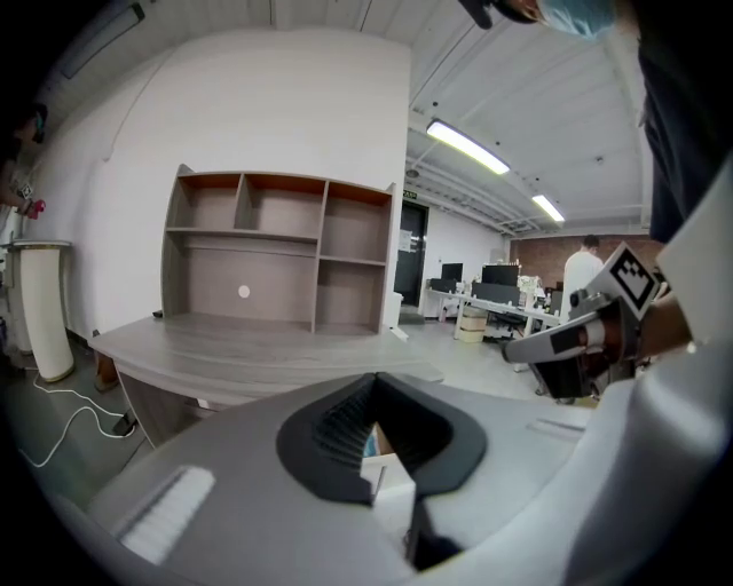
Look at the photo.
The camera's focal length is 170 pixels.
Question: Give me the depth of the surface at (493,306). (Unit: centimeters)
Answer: 206.4 cm

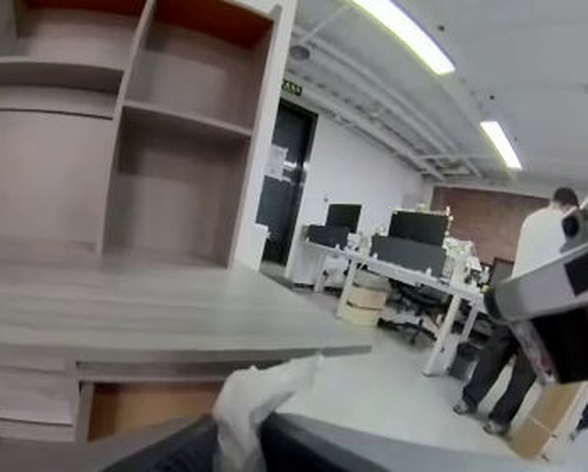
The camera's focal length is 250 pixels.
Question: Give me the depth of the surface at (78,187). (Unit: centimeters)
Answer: 41.8 cm

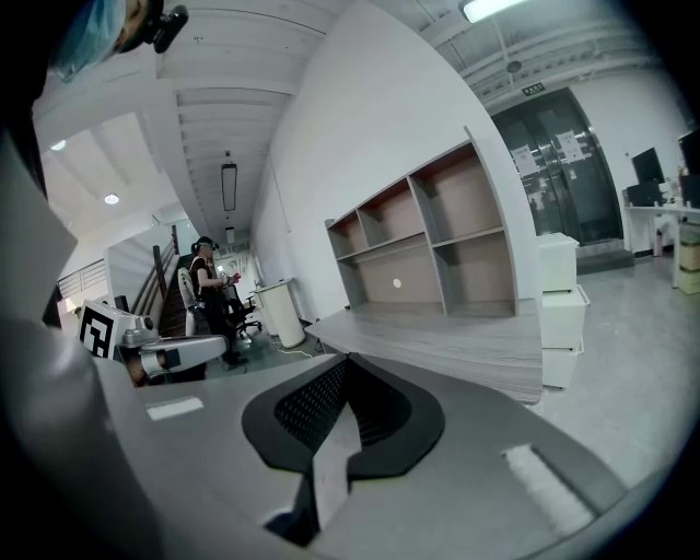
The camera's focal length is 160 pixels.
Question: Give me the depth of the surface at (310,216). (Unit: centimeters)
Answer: 141.4 cm

